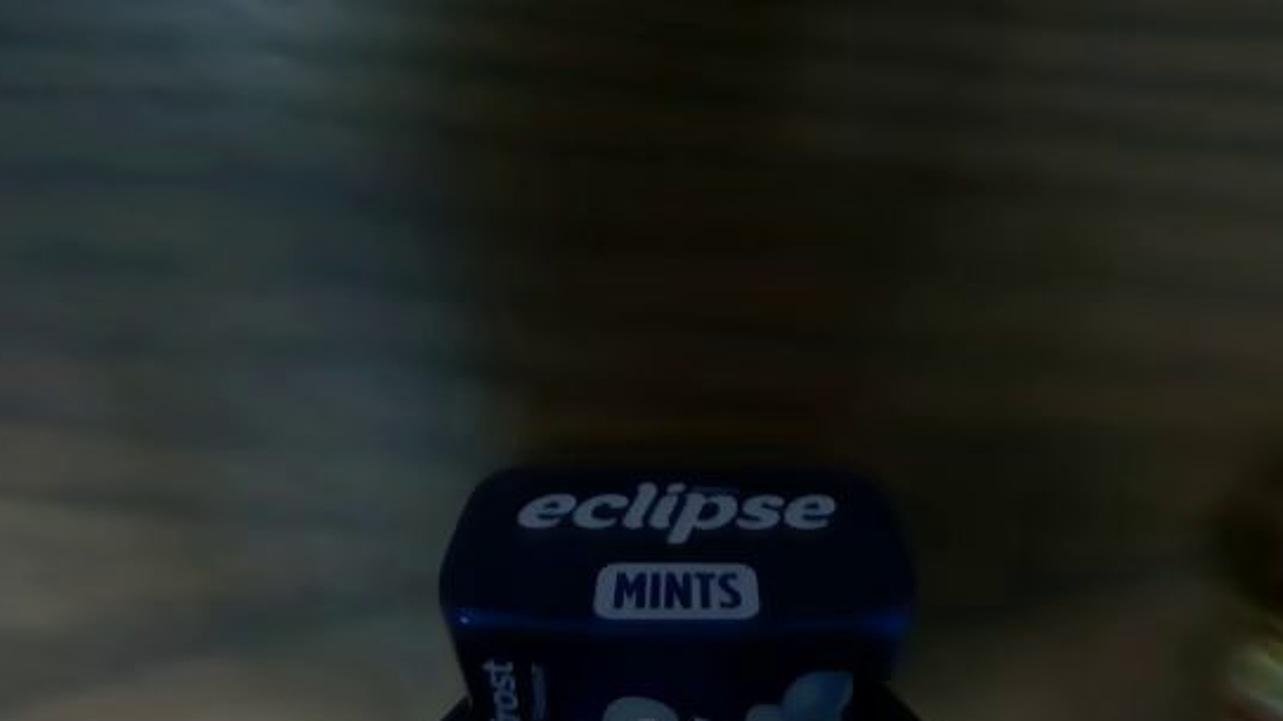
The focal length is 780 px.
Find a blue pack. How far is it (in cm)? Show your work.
Location: (679, 601)
Edge pixels: (459, 659), (894, 659)
Span in pixels = 894 - 459 = 435 px
Real span ≈ 3.7 cm
Distance = focal length * real span / span in pixels = 780 * 3.7 / 435 = 6.6 cm
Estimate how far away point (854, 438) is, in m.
0.09
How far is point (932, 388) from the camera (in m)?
0.09
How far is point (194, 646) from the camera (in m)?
0.10
